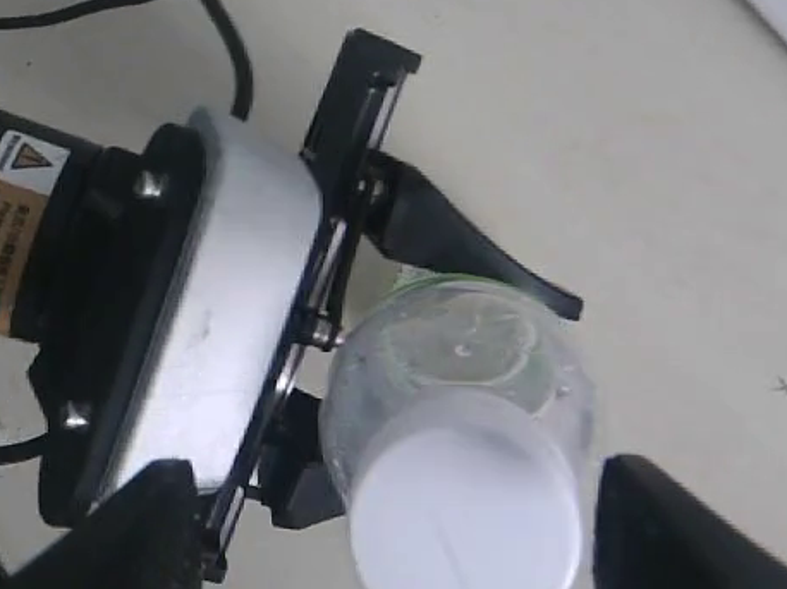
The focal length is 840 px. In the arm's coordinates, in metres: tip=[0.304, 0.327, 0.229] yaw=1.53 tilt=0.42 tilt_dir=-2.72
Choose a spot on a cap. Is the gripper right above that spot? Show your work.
Cap: at (464, 510)
Where the gripper would land: (420, 492)
Offset right in the picture ≈ 0.007 m
Offset up in the picture ≈ -0.003 m
Picture right, in the arm's axes = (cos(yaw), sin(yaw)) = (cos(1.53), sin(1.53)) = (0.041, 0.999)
Picture up, in the arm's axes = (-sin(yaw), cos(yaw)) = (-0.999, 0.041)
Move = offset right · picture right + offset up · picture up = 0.007 · (0.041, 0.999) + (-0.003) · (-0.999, 0.041) = (0.003, 0.007) m
New position = tip + move = (0.304, 0.327) + (0.003, 0.007) = (0.307, 0.334) m
Length of the move = √(0.003² + 0.007²) = 0.008 m
Lined up (within 0.02 m)? 0.008 < 0.02, so yes
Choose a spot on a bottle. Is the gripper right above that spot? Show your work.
Bottle: at (456, 411)
Where the gripper would land: (420, 492)
Offset right in the picture ≈ 0.005 m
Offset up in the picture ≈ 0.012 m
Picture right, in the arm's axes = (cos(yaw), sin(yaw)) = (cos(1.53), sin(1.53)) = (0.041, 0.999)
Picture up, in the arm's axes = (-sin(yaw), cos(yaw)) = (-0.999, 0.041)
Move = offset right · picture right + offset up · picture up = 0.005 · (0.041, 0.999) + 0.012 · (-0.999, 0.041) = (-0.012, 0.005) m
New position = tip + move = (0.304, 0.327) + (-0.012, 0.005) = (0.292, 0.332) m
Length of the move = √((-0.012)² + 0.005²) = 0.013 m
Lined up (within 0.02 m)? 0.013 < 0.02, so yes
